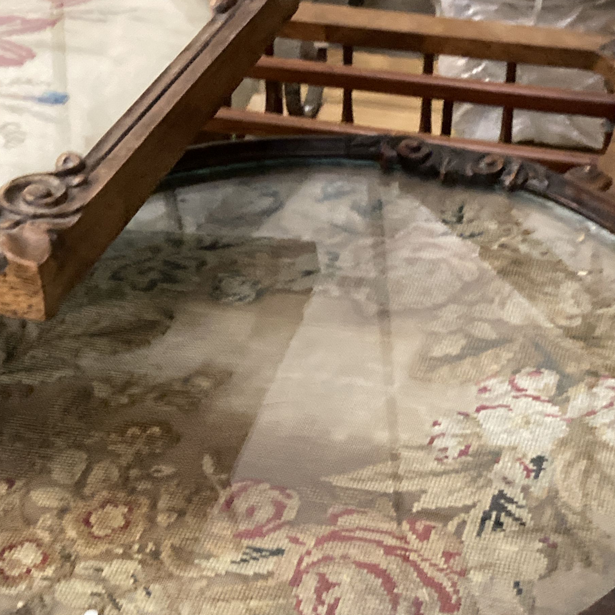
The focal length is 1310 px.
- What distance separates the dark carved scroll ornament located at 463,166 from the wooden slat located at 331,127? No need to be exact.
- roughly 0.41 m
- Between the spot at pixel 40,188 and the spot at pixel 467,372, how far is it? No need to be exact.
- roughly 0.35 m
- Could you tell me how far apart the spot at pixel 565,438 and the spot at pixel 442,610 really are? No need to be exact.
- roughly 0.18 m
- Tell me the distance from the camera to the dark carved scroll ornament located at 463,166. No need to be exact.
- roughly 1.20 m
